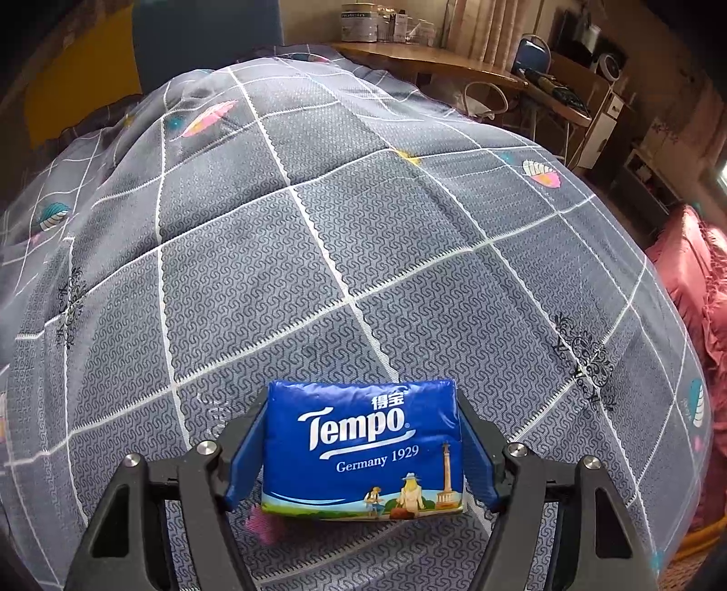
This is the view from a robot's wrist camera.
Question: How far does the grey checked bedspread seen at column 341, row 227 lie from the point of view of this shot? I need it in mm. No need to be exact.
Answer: approximately 172 millimetres

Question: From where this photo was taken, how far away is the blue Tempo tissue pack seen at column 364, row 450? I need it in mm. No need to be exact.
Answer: approximately 88 millimetres

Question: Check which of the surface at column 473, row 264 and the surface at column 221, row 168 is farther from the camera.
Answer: the surface at column 221, row 168

